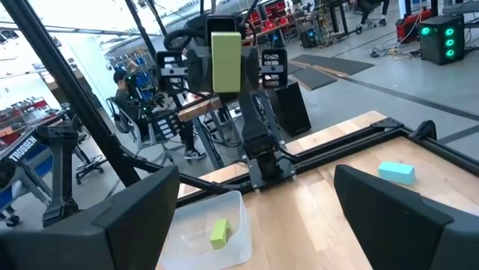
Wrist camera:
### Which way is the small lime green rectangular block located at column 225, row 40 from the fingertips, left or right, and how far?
2.5 cm left

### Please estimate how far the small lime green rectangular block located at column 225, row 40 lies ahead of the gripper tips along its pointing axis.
18.5 cm

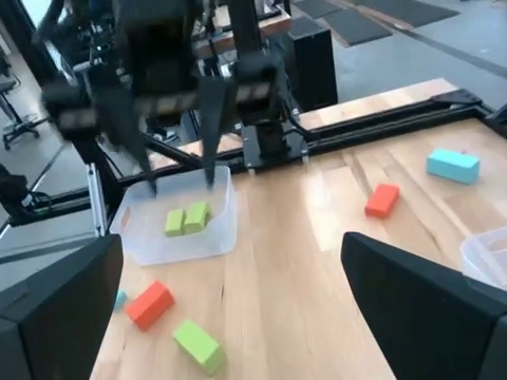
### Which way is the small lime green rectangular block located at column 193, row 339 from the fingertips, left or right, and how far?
2.6 cm left

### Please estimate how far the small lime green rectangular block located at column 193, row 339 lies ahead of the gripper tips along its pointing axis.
21.6 cm

